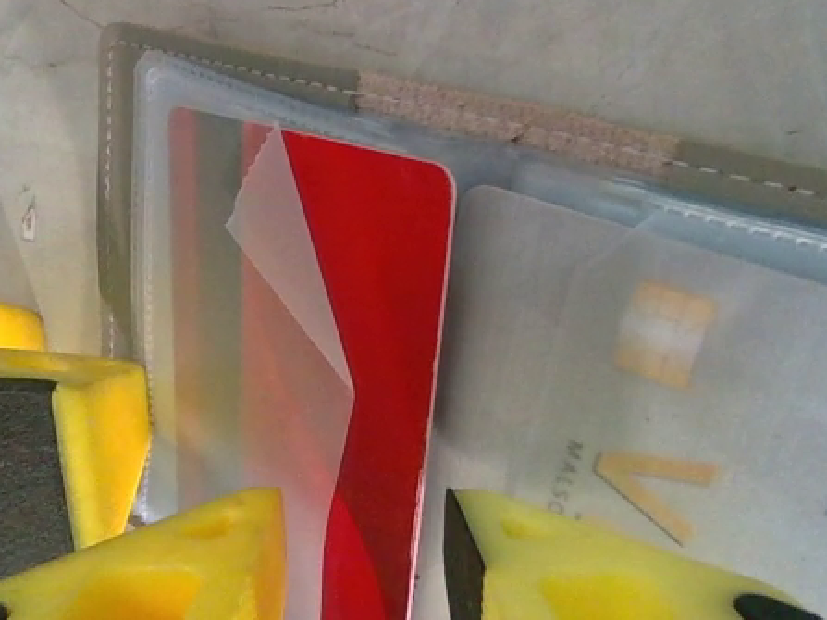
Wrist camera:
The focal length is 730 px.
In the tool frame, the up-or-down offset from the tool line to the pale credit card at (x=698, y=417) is 2.0 centimetres up.
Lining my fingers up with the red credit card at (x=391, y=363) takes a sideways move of 0.3 centimetres right.
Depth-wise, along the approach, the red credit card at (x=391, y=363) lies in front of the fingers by 1.3 centimetres.
